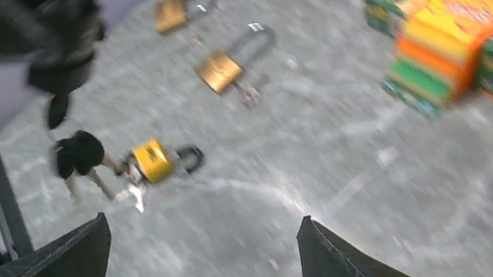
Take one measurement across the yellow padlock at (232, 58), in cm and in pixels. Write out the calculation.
Actual size ~ 11.7 cm
Edges: (206, 82), (268, 27)
Size in pixels = sqrt((268 - 206)**2 + (82 - 27)**2) = 83 px
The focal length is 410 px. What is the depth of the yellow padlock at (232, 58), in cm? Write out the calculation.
Depth = focal length * actual size / size in pixels = 410 * 11.7 / 83 = 57.8 cm
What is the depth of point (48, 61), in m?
0.228
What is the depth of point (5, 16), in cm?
21.6
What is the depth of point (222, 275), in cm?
44.6
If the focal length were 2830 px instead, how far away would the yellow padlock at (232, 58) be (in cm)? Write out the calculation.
Depth = focal length * actual size / size in pixels = 2830 * 11.7 / 83 = 398.9 cm
